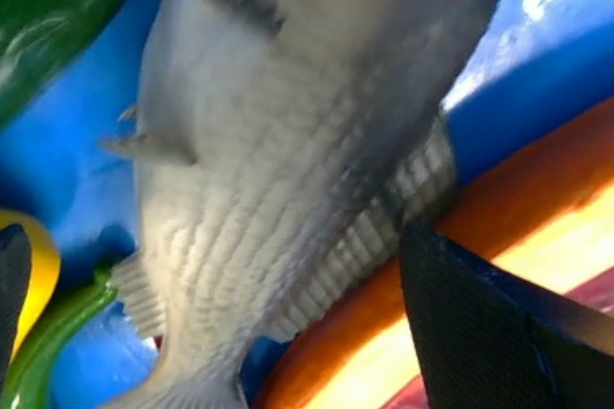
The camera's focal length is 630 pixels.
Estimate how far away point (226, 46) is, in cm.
10.9
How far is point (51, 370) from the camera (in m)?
0.21
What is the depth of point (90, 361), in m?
0.22
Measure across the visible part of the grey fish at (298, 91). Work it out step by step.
True span ≈ 6.7 cm
Endpoints: (144, 50), (444, 130)
Span in the image = √((444 - 144)² + (130 - 50)²) = 310 px
